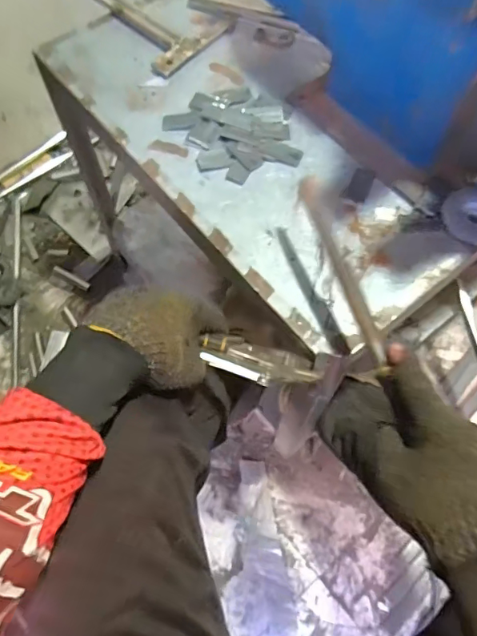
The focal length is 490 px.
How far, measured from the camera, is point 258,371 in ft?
1.486

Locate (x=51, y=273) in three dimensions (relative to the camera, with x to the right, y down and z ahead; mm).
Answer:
(-417, -99, 1098)

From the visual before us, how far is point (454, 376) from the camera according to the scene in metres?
1.020

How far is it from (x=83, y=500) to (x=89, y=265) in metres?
0.805

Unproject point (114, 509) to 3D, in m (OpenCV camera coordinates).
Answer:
(-0.092, 0.141, 0.362)

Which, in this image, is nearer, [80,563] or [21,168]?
[80,563]

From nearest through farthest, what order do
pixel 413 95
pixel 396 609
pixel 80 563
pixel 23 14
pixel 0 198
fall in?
pixel 80 563 < pixel 413 95 < pixel 396 609 < pixel 23 14 < pixel 0 198

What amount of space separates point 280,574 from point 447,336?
0.587 meters

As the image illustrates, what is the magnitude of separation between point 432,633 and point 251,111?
1.958 feet

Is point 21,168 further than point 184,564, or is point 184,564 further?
point 21,168

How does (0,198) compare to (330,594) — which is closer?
(330,594)

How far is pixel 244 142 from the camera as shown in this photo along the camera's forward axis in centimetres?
59.6

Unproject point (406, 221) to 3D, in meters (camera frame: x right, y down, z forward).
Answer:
(0.189, -0.108, 0.552)

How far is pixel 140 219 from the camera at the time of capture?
1019 mm

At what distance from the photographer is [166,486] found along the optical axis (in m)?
0.389

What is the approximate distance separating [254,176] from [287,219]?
7.2cm

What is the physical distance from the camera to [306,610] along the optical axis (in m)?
0.835

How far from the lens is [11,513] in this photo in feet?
0.934

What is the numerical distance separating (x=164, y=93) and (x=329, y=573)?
31.92 inches

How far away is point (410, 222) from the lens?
0.552 metres

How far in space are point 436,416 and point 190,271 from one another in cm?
68.1

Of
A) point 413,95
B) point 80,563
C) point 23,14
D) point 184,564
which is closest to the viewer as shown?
point 80,563

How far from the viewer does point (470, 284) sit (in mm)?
950
